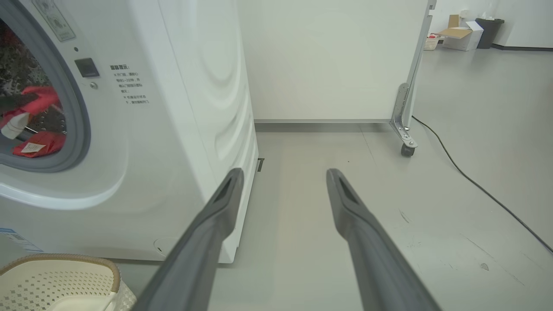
### Along the viewing direction, how far away is the spot at (249, 81)?
0.829 meters

### Along the viewing direction, how far away is the spot at (77, 233)?
0.449 meters

### Along the viewing direction, how far away is the spot at (104, 89)?
0.255 meters

### Along the viewing direction, how far away is the spot at (289, 252)?
0.534 meters

### Along the viewing direction, how far away is the spot at (378, 77)?
0.771 meters

